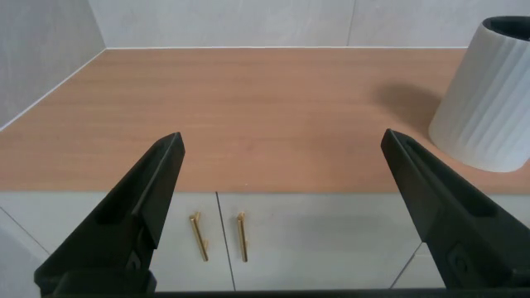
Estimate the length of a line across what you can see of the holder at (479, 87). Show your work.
Actual span: about 21.7 cm
Opposite edges: (479, 26), (479, 168)
Span in pixels = 168 - 26 = 142 px
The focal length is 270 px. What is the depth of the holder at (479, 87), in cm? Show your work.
Depth = focal length * actual span / span in pixels = 270 * 21.7 / 142 = 41.3 cm
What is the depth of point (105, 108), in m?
0.603
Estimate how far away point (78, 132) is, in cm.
53.8
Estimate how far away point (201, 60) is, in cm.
80.2
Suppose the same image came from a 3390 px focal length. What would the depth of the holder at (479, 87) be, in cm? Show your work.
Depth = focal length * actual span / span in pixels = 3390 * 21.7 / 142 = 518.0 cm
